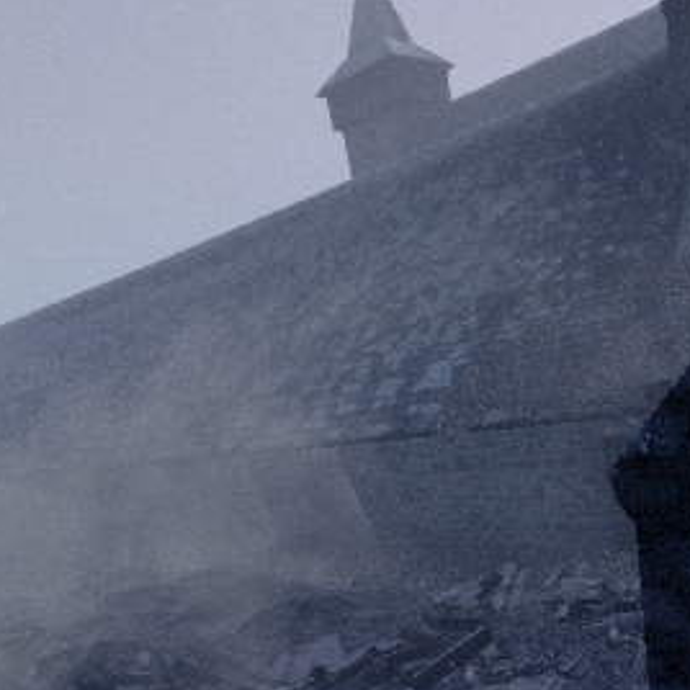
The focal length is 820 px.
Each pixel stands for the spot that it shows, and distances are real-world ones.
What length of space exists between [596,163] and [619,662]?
11.0 metres

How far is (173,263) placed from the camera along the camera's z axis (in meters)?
31.0

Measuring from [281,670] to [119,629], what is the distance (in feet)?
13.5

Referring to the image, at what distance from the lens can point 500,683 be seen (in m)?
10.2

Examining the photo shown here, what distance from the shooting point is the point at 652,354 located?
42.2 feet

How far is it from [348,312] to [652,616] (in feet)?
56.0

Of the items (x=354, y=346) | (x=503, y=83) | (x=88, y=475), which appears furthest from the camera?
(x=503, y=83)

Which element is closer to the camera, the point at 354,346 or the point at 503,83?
the point at 354,346

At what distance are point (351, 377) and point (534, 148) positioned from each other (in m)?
6.49

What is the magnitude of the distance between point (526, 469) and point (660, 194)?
558 centimetres

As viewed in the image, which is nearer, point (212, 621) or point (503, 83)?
point (212, 621)

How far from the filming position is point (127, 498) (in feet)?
79.2

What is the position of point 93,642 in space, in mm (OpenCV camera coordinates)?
(-4581, 5386, 14233)

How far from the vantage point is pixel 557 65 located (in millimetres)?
33792

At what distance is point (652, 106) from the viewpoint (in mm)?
17710

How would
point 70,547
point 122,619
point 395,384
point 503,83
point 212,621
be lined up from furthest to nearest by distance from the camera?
point 503,83 > point 70,547 > point 395,384 > point 122,619 > point 212,621

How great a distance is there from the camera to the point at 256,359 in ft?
72.7

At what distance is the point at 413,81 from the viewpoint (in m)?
38.0

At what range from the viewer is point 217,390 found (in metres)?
22.5

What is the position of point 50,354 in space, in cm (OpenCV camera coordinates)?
(-1196, 59, 3434)

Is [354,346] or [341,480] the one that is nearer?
[341,480]

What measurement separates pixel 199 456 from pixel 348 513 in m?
4.97

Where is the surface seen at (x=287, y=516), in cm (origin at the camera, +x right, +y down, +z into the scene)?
(-139, 413, 1935)
